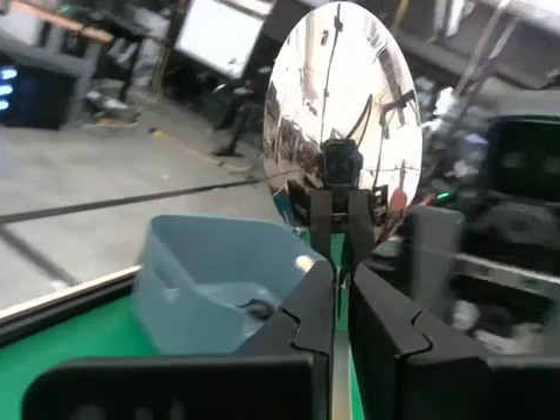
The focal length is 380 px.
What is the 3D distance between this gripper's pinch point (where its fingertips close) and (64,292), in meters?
0.425

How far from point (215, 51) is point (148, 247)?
516.8 cm

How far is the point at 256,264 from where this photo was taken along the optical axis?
62.5cm

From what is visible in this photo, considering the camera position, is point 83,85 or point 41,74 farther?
point 83,85

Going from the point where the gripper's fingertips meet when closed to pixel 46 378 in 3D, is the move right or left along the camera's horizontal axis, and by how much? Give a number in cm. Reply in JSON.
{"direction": "left", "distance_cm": 4.0}

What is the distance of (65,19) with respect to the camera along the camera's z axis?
289.6 centimetres

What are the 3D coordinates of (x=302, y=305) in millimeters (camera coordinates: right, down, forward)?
(5, 19, 77)

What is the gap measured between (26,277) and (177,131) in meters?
3.289

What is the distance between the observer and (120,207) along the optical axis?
244.3 centimetres

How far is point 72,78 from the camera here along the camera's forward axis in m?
2.957

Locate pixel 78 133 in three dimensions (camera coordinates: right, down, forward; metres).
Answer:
(-1.667, -0.636, 3.247)

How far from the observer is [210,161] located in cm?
417.4

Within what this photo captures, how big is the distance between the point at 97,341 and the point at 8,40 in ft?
10.860

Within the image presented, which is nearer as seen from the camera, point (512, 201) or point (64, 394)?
point (64, 394)

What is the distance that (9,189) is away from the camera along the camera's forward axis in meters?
2.091

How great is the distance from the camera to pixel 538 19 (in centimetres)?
372.7

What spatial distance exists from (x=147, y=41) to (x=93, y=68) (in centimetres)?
89.5

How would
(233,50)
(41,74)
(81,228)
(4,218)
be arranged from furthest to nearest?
1. (233,50)
2. (41,74)
3. (81,228)
4. (4,218)

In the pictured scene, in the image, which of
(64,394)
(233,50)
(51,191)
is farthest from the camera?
(233,50)

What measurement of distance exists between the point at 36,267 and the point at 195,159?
249.8 cm

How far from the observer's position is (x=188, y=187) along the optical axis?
3.252 m

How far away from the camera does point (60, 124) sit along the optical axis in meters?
3.075

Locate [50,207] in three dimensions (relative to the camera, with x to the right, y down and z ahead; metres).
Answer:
(-1.231, -0.016, 2.108)

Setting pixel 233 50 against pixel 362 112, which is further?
pixel 233 50

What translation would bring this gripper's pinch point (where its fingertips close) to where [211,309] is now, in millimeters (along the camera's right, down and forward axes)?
(-82, 75, 255)

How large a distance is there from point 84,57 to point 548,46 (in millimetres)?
4490

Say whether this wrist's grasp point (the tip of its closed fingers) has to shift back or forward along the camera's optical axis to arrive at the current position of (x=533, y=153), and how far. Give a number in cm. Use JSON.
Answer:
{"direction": "forward", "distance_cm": 6.4}
